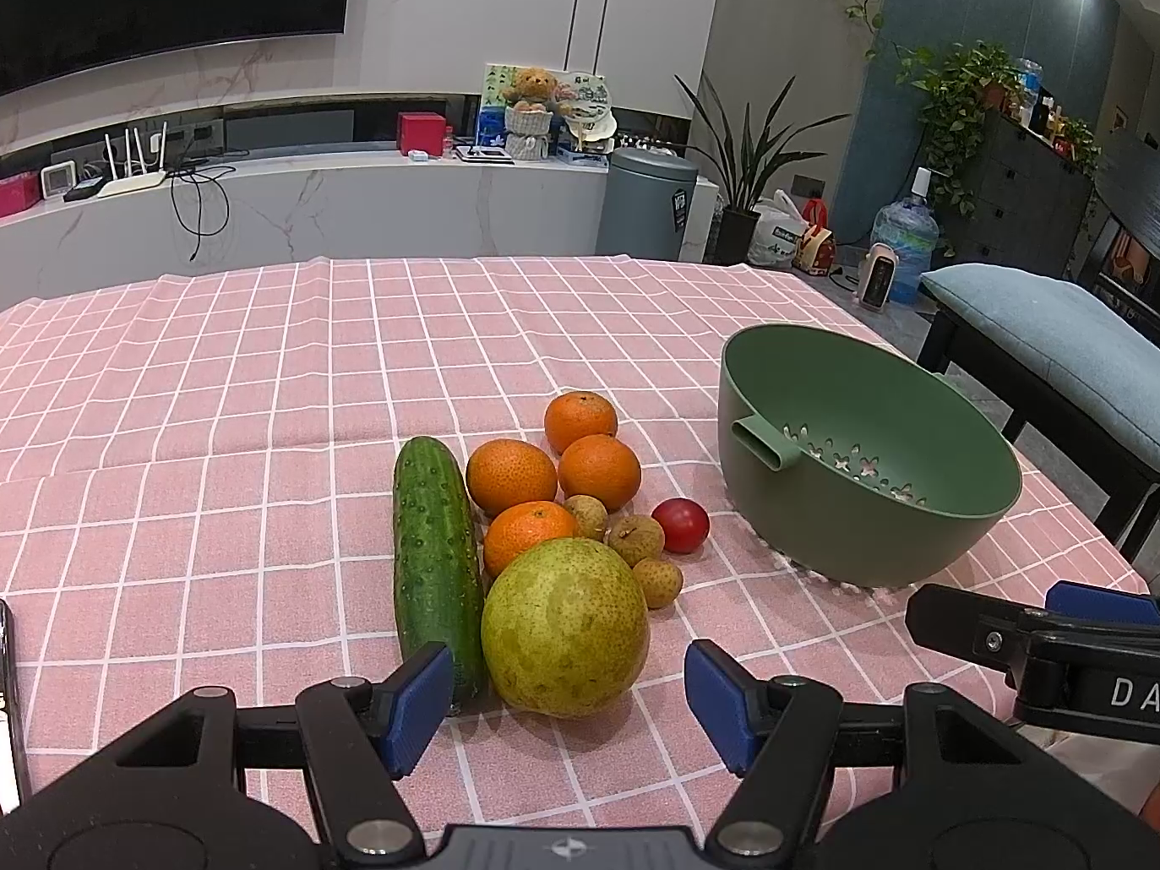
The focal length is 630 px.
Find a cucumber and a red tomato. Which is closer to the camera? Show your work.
Cucumber: pixel (434, 557), depth ≈ 23.8 cm
Red tomato: pixel (681, 525), depth ≈ 31.0 cm
Compare the depths: 23.8 < 31.0
Closer to the camera: cucumber
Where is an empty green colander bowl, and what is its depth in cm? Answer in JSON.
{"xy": [869, 456], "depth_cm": 40.7}
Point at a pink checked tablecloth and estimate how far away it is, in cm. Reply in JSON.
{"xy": [143, 448], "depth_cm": 32.3}
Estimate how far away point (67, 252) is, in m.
1.212
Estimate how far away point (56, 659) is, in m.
0.207
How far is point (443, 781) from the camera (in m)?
0.208
